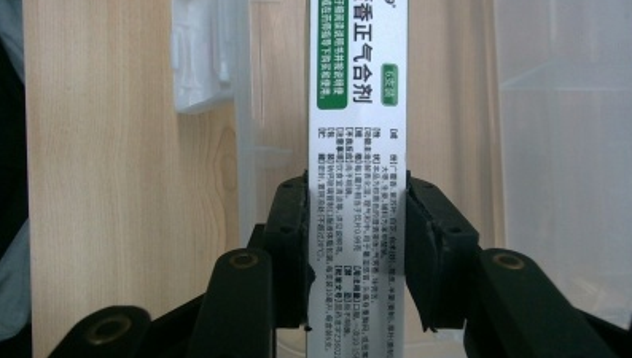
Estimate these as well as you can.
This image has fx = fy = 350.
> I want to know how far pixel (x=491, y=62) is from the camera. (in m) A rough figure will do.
0.27 m
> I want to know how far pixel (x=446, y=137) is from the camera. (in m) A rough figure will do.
0.27 m
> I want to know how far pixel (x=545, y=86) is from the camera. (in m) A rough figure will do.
0.28 m
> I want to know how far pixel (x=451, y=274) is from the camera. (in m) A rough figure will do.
0.07 m
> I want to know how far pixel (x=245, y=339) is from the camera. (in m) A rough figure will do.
0.05 m
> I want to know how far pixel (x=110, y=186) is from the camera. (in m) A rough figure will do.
0.24 m
